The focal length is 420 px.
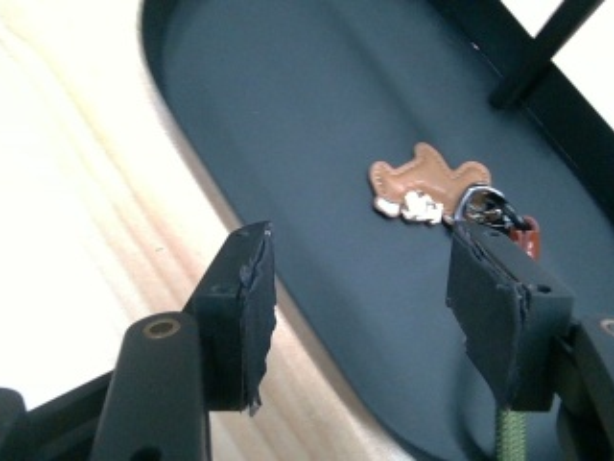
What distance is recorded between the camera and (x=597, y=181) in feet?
0.622

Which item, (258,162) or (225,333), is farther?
(258,162)

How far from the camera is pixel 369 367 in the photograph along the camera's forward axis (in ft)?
0.582

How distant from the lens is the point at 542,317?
70 millimetres

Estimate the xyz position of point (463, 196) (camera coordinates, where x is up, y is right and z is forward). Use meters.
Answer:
(0.016, 0.073, 0.190)

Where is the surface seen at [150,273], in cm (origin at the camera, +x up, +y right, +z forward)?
(-1.9, -6.9, 18.7)

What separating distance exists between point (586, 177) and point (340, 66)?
13.2cm

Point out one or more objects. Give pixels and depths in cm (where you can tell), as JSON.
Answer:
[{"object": "brown leather key fob", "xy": [425, 177], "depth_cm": 19.3}, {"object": "metal ring", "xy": [490, 206]}, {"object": "tray", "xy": [536, 58], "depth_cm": 17.7}]

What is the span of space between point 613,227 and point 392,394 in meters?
0.132

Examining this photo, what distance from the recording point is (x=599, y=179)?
0.188 metres

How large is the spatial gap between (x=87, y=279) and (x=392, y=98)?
0.544 feet

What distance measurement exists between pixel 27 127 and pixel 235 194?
0.343ft

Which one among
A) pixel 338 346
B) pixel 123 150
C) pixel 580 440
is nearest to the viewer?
pixel 580 440

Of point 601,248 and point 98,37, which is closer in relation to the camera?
point 601,248

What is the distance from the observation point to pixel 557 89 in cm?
18.5

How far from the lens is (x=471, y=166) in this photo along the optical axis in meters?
0.196

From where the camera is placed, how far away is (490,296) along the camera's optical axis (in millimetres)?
81

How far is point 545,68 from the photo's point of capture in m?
0.180
